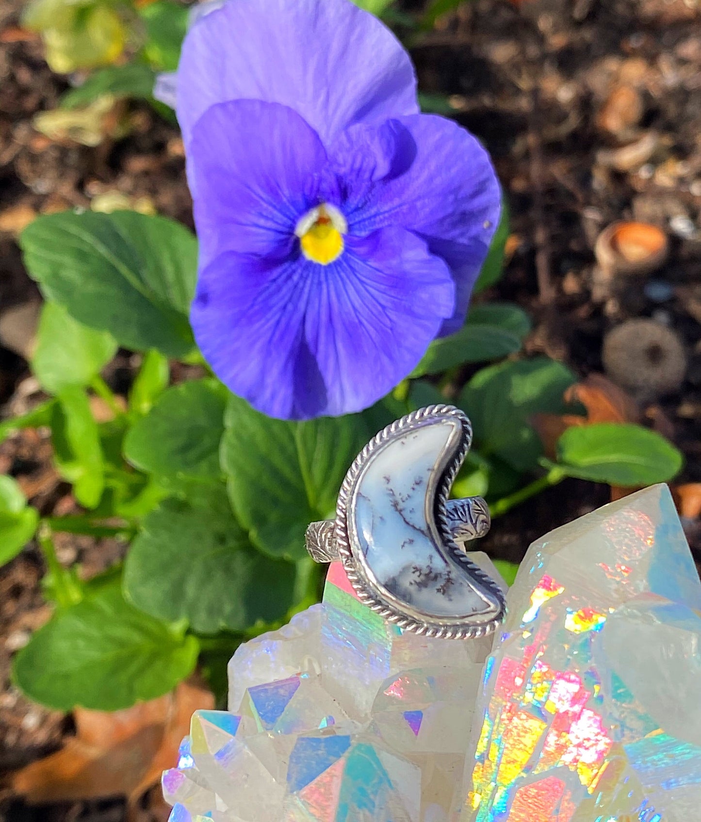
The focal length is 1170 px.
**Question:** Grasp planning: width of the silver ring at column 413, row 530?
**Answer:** 0.8 inches

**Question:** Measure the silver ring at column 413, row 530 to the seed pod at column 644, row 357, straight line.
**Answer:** 5.4 inches

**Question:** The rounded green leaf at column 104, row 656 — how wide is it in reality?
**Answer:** 0.9 inches

